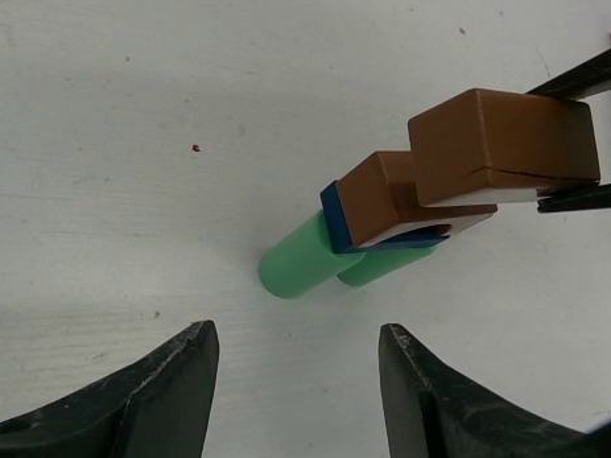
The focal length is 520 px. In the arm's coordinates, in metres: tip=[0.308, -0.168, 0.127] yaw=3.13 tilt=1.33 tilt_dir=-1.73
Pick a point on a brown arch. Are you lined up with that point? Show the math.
Brown arch: pixel (380, 198)
Going straight down, the gripper lands at: (179, 393)
Gap right in the picture ≈ 0.038 m
Gap up in the picture ≈ 0.060 m
Picture right, in the arm's axes = (cos(yaw), sin(yaw)) = (cos(3.13), sin(3.13)) = (-1.000, 0.012)
Picture up, in the arm's axes = (-sin(yaw), cos(yaw)) = (-0.012, -1.000)
Move = gap right × picture right + gap up × picture up = 0.038 × (-1.000, 0.012) + 0.060 × (-0.012, -1.000) = (-0.039, -0.060) m
New position = tip + move = (0.308, -0.168) + (-0.039, -0.060) = (0.269, -0.228) m
Length of the move = √((-0.039)² + (-0.060)²) = 0.072 m
Lined up (within 0.02 m)? 0.072 ≥ 0.02, so no
